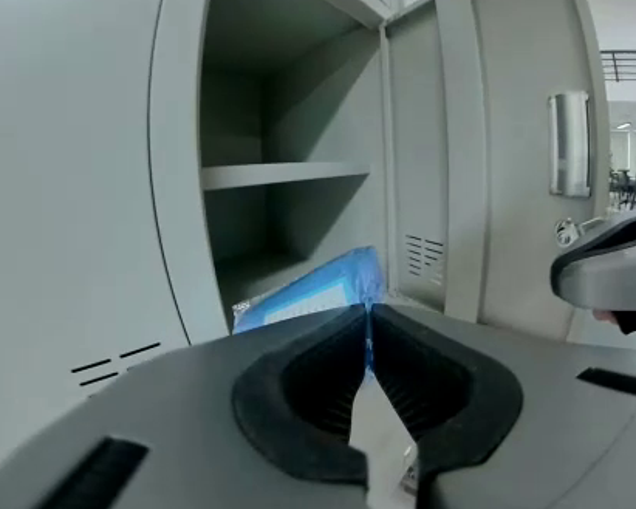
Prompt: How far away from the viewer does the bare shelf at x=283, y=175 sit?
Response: 262 mm.

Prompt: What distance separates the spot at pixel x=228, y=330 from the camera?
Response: 191 mm.

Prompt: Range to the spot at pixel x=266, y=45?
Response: 328 mm.

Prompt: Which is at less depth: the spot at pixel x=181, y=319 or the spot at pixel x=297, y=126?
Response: The spot at pixel x=181, y=319.

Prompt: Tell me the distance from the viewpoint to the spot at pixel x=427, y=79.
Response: 221 mm.

